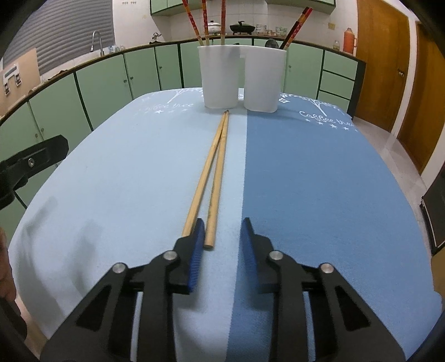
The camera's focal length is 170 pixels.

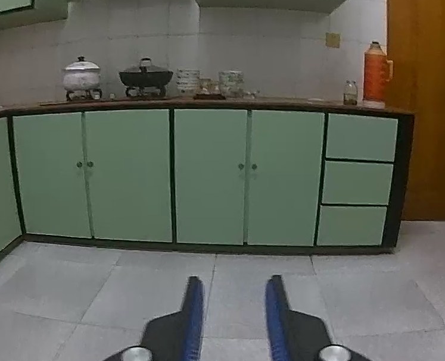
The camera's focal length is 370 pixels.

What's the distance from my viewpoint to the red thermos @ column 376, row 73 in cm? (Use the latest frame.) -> Approx. 170.9 cm.
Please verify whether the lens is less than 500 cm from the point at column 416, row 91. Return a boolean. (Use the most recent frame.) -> True
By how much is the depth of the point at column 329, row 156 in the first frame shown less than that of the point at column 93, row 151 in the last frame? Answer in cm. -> 158.6 cm.
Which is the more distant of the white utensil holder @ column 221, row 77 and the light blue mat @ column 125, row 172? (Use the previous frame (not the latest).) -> The white utensil holder.
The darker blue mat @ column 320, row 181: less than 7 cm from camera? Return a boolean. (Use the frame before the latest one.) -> False
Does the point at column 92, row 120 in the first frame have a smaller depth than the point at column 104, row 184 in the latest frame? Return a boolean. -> True
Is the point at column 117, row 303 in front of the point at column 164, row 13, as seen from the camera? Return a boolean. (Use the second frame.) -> True
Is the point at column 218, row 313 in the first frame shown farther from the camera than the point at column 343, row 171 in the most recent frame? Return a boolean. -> False
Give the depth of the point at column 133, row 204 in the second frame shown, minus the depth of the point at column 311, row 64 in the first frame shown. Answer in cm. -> 62.8 cm.
